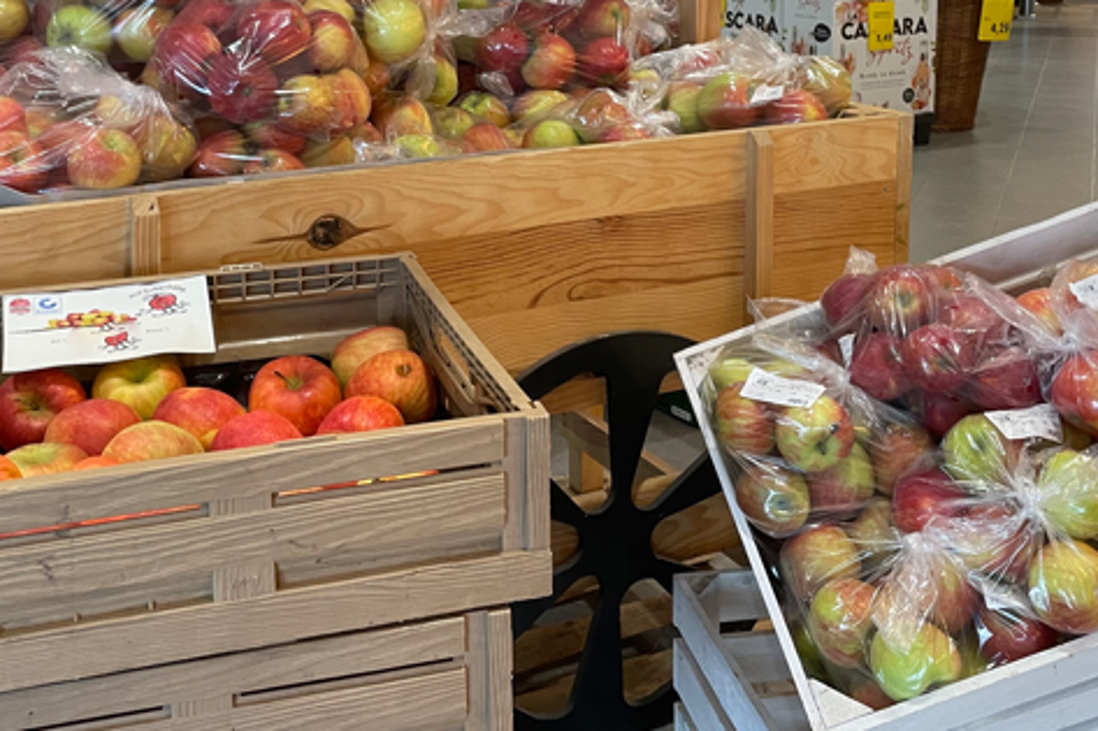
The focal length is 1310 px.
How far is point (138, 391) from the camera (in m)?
1.39
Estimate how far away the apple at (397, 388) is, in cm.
136.0
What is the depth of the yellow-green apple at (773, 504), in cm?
133.5
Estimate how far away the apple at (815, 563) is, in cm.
129.1
